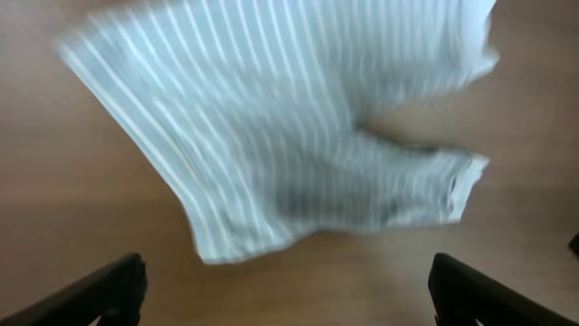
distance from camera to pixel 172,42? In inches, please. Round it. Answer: Approximately 7 inches.
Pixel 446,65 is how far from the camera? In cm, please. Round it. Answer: That's 25 centimeters.
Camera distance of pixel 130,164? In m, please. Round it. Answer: I'd say 0.21 meters.
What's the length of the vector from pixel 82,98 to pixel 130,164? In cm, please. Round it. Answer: About 5 centimeters, straight-line.
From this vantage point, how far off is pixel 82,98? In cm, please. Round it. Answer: Around 19 centimeters.
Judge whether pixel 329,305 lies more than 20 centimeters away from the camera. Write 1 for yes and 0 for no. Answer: 1
